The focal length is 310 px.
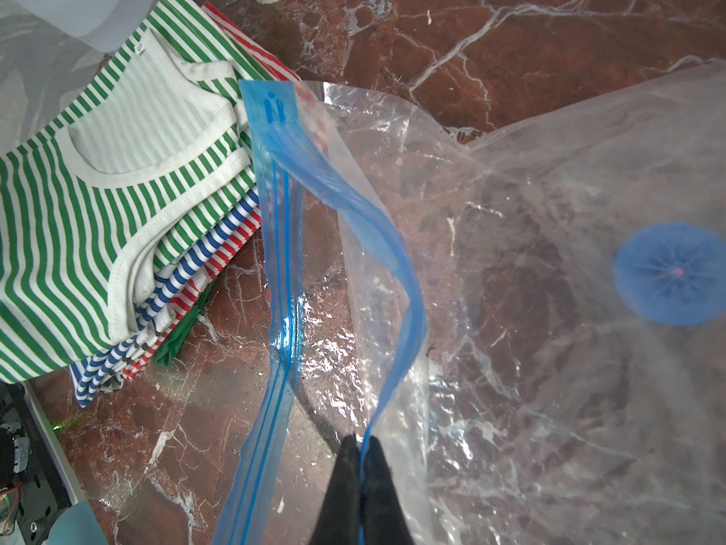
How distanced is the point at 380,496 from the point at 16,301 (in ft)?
1.026

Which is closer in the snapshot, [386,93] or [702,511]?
[702,511]

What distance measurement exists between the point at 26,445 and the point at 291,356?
1.178 feet

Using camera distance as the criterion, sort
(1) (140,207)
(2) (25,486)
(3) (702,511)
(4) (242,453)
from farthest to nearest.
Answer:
(2) (25,486)
(4) (242,453)
(1) (140,207)
(3) (702,511)

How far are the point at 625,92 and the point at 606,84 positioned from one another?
0.039ft

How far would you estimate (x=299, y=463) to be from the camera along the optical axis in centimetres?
24.3

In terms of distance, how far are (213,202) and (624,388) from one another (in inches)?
11.62

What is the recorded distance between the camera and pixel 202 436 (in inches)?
10.96

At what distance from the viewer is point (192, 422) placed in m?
0.285

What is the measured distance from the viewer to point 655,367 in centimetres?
17.1

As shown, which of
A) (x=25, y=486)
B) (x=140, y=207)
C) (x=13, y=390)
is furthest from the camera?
(x=13, y=390)

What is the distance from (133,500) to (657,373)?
0.439 m

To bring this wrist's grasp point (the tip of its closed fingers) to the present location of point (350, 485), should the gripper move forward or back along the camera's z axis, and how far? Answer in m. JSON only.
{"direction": "back", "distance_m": 0.022}

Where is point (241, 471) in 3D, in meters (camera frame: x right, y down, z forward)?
(-0.105, 0.159, 0.260)

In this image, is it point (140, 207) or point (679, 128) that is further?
point (140, 207)

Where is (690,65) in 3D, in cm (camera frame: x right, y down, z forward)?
(19.7, -11.6, 18.8)

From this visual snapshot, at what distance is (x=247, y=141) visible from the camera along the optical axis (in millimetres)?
239

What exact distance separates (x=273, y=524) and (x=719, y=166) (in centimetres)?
37.1

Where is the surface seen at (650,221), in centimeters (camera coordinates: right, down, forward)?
(16.7, -2.7, 18.0)

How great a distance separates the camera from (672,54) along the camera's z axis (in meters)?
0.192

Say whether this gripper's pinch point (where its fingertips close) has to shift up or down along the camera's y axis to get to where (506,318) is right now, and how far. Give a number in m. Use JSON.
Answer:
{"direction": "up", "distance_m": 0.023}

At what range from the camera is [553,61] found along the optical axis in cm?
21.5

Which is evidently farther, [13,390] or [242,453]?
[13,390]

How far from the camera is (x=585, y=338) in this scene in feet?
0.603

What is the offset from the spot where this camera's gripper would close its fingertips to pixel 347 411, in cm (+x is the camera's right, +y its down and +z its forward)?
(-1.1, 4.8, 13.8)

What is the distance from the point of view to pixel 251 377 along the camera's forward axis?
0.268 m

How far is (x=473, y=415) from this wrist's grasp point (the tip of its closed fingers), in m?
0.131
